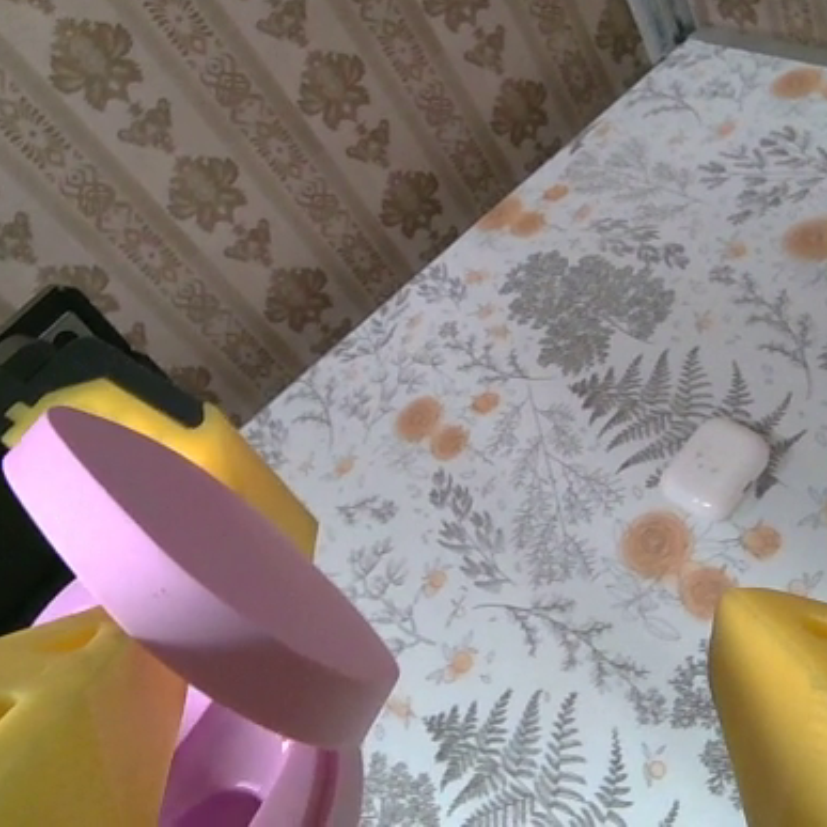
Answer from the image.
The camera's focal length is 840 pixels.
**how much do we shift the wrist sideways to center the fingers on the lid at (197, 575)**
25 mm to the left.

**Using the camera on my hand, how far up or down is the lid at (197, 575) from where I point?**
14 mm up.

